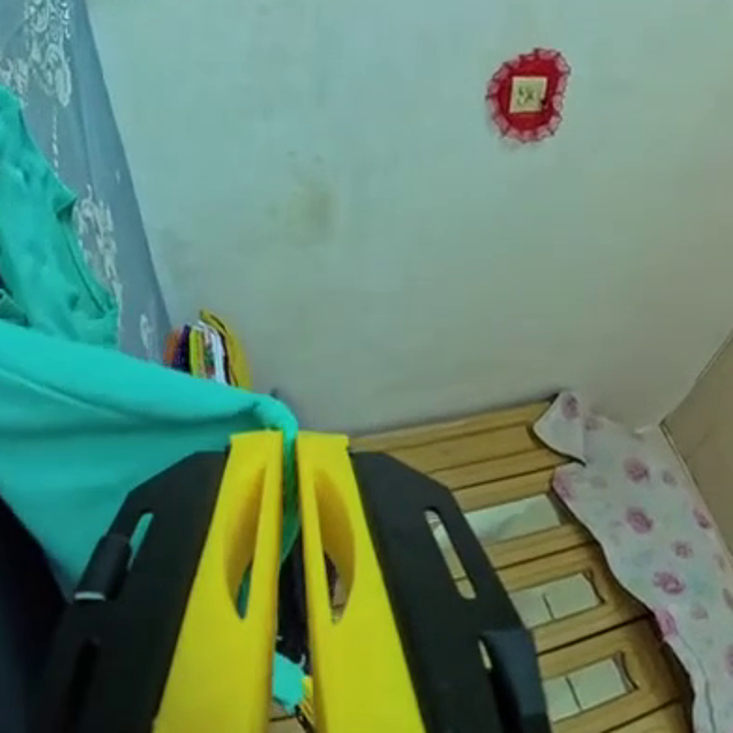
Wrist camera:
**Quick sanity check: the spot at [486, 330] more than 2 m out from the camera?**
Yes.

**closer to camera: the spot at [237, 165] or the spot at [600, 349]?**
The spot at [237, 165].

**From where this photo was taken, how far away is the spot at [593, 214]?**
2.63 m.

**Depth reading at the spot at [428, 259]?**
2.58 m.

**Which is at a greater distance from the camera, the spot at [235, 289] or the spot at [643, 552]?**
The spot at [643, 552].

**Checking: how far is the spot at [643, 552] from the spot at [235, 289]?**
2.84 m.

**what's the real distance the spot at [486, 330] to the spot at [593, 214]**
0.90 m.

